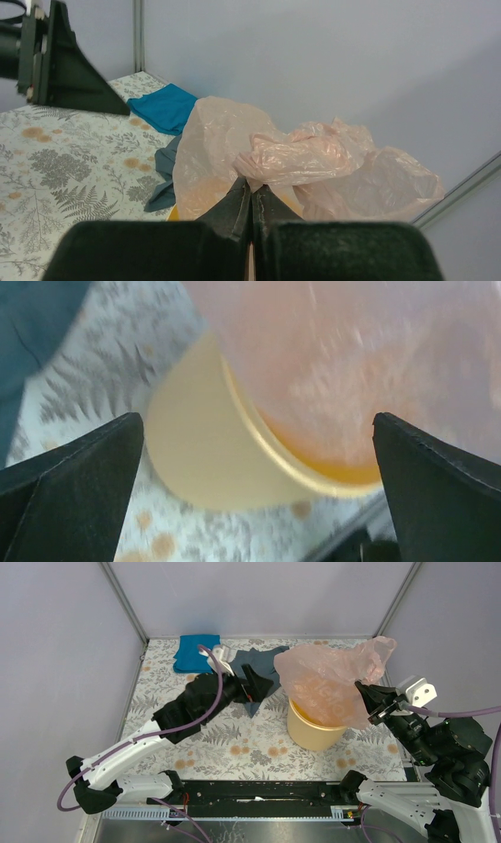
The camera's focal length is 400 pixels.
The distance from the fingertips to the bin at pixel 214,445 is 0.215 meters.
